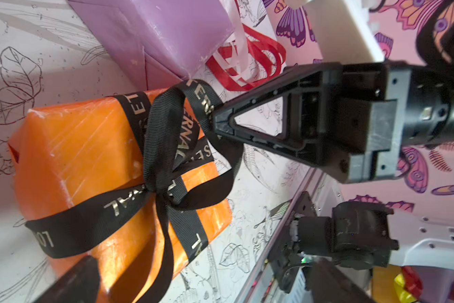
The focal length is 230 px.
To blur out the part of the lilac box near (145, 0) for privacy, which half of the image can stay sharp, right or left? right
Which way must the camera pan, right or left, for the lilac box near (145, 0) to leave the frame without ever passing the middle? right
